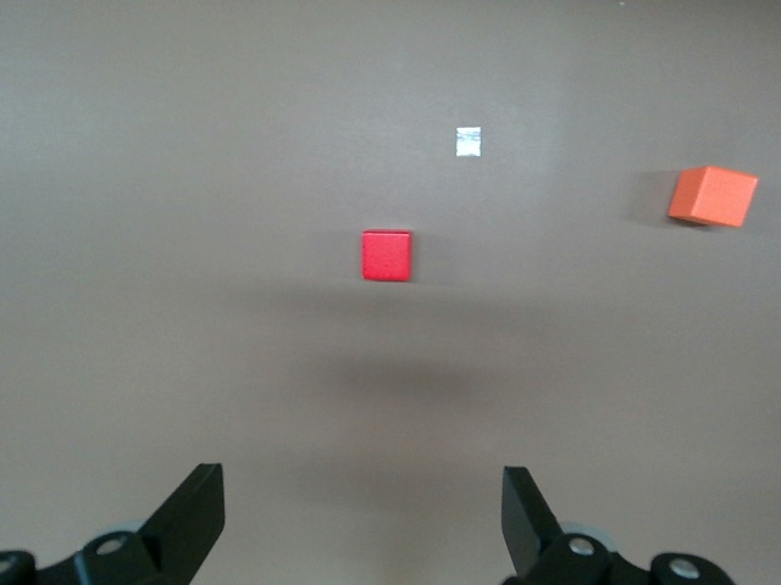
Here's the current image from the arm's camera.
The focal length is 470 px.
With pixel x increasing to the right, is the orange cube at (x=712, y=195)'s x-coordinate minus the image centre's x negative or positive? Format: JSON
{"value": "positive"}
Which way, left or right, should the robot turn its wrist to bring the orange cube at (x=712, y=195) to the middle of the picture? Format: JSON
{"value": "right"}
